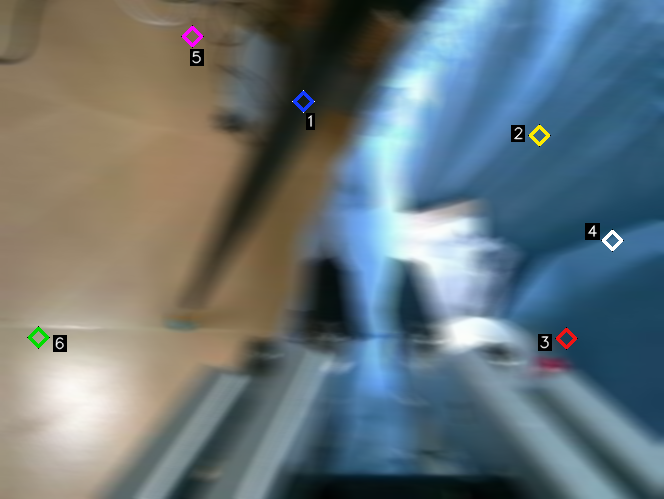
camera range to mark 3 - 20.6 cm
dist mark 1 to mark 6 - 64.2 cm
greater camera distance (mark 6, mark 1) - mark 6
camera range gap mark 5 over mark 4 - 78.5 cm
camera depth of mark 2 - 19.9 cm
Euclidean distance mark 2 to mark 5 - 102.4 cm
